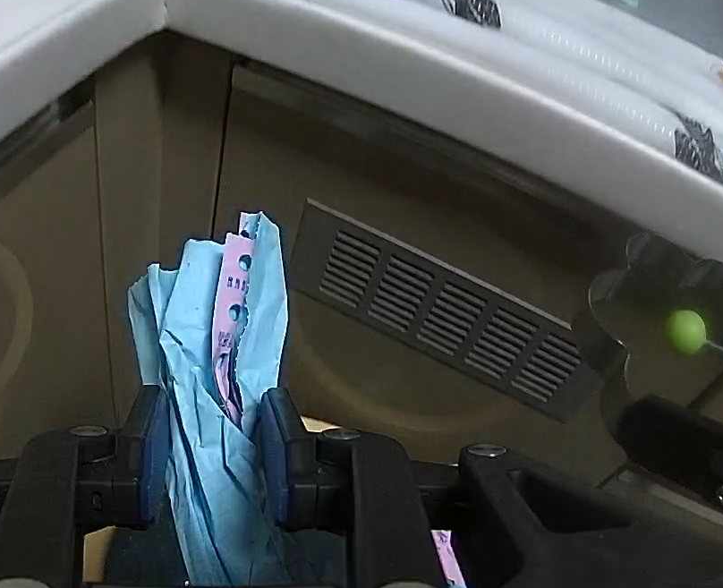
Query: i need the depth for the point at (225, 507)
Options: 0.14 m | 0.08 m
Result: 0.14 m
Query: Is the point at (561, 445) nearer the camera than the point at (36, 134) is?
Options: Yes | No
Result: No
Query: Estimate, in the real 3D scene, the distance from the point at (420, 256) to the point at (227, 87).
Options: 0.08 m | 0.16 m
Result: 0.16 m
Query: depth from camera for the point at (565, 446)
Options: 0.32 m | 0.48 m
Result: 0.48 m
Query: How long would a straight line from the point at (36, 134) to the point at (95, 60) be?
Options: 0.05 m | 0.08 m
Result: 0.05 m
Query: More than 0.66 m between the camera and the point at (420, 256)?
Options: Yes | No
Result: No
